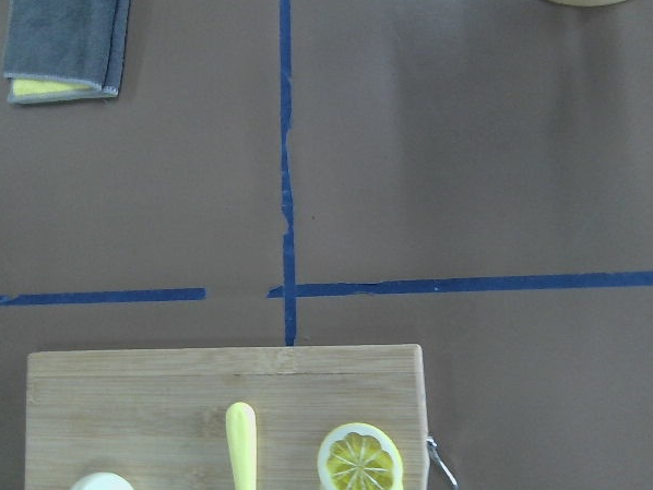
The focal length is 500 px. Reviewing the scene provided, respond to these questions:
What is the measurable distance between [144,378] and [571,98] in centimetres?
38.9

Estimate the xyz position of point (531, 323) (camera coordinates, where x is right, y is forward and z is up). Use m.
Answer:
(0.145, 0.356, -0.056)

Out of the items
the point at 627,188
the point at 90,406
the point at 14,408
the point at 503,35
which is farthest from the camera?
the point at 14,408

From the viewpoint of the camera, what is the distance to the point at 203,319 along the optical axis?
41.6 cm

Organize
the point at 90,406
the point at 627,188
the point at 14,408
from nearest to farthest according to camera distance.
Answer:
the point at 627,188 → the point at 90,406 → the point at 14,408

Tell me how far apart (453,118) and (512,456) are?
0.248 m

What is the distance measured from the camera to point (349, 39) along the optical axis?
408 mm

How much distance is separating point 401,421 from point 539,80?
268 mm

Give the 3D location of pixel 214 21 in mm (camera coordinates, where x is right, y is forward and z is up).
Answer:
(-98, 439, 196)

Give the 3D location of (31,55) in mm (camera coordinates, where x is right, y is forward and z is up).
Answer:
(-274, 466, 176)

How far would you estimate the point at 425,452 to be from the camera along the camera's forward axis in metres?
0.351

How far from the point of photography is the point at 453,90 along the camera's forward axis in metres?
0.384

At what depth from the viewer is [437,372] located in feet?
1.209

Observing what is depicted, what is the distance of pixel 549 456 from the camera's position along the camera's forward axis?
0.346m

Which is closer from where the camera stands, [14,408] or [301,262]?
[301,262]

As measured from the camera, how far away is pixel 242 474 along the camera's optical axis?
0.371 metres

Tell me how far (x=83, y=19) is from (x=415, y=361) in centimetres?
41.6

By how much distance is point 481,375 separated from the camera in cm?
36.1

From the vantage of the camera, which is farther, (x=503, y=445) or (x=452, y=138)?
(x=452, y=138)

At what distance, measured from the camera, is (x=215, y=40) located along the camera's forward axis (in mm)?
437

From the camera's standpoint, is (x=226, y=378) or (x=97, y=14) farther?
(x=97, y=14)

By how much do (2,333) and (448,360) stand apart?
0.395 metres

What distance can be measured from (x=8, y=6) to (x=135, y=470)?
1.494ft
